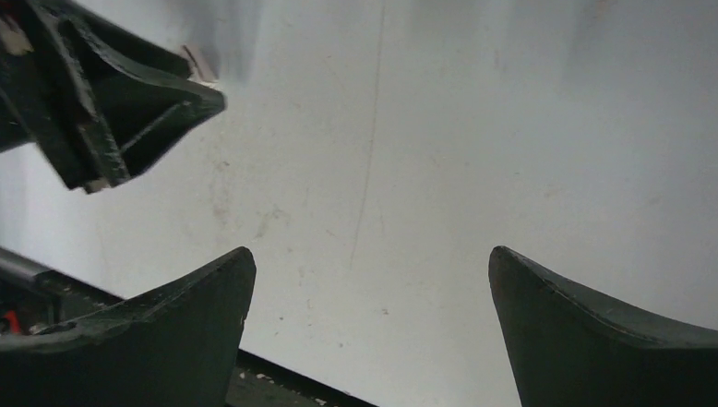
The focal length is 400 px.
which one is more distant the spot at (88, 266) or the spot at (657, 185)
the spot at (88, 266)

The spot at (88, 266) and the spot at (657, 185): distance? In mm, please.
452 mm

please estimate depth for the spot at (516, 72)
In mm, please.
204 mm

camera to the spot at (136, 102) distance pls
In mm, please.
204 mm

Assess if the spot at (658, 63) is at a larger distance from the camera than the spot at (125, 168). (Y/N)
N

